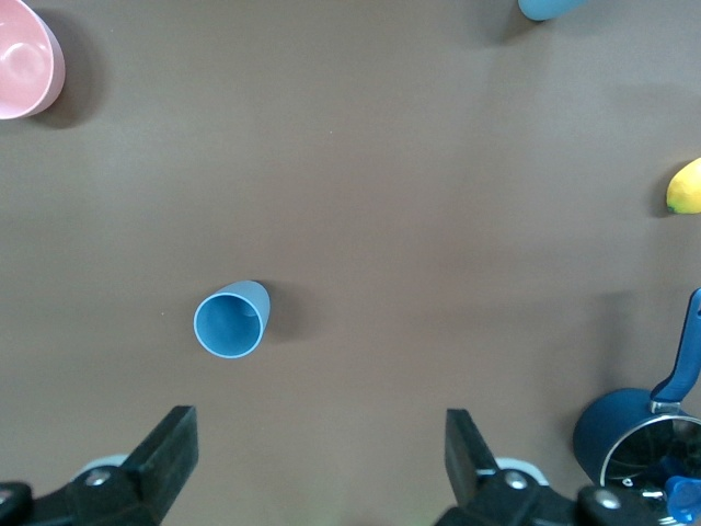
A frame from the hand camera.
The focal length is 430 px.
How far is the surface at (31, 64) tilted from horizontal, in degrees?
~2 deg.
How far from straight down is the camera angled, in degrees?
~12 deg.
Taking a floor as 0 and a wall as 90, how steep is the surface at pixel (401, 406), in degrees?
~0 deg.
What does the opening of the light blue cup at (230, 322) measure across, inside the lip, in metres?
~0.068 m.
